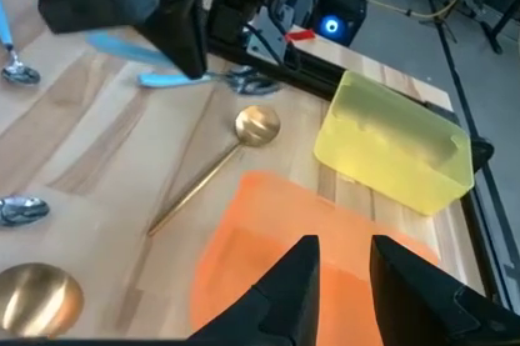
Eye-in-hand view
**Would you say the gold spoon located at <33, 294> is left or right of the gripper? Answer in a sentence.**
To reach the gold spoon located at <33, 294>, the hand has to go left.

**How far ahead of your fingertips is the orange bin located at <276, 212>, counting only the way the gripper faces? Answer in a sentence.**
The axial distance from the jaws to the orange bin located at <276, 212> is 23.6 cm.

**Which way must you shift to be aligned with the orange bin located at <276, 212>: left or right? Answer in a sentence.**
In this image, the orange bin located at <276, 212> sits on the gripper's left.

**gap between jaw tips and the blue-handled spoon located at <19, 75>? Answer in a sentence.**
The blue-handled spoon located at <19, 75> sits 41.0 cm from the gripper's fingertips.

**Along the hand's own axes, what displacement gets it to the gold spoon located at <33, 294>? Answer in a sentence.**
The fingertips will meet the gold spoon located at <33, 294> after a gripper-frame move of 19.2 cm to the left, 10.0 cm down and 12.2 cm forward.

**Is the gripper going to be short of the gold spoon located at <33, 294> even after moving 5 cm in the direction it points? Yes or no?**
yes

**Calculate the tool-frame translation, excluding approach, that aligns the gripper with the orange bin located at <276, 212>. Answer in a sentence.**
To line the gripper up with the orange bin located at <276, 212> in its own frame, it should move 4.5 cm to the left and 9.4 cm down.

